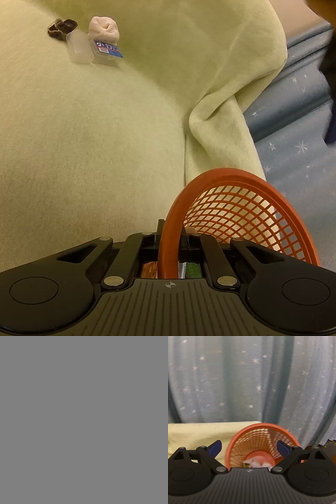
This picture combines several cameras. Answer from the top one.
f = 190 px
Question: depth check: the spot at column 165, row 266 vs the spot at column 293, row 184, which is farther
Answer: That would be the spot at column 293, row 184.

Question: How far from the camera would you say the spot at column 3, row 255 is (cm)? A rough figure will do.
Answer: 13 centimetres or so.

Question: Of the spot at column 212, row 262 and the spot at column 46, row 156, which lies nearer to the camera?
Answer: The spot at column 212, row 262 sits closer.

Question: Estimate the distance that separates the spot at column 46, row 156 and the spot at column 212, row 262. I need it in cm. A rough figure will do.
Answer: Approximately 25 centimetres.

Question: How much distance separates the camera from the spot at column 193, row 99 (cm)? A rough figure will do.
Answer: The depth is 49 centimetres.

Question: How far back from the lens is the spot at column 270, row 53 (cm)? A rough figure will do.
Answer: It's 40 centimetres away.

